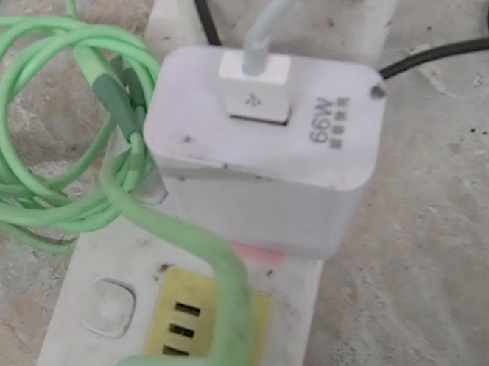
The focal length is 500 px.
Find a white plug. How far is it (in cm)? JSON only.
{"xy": [252, 96], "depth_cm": 10.5}
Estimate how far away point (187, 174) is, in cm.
11.9
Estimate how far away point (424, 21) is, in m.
0.201
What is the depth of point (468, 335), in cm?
16.5
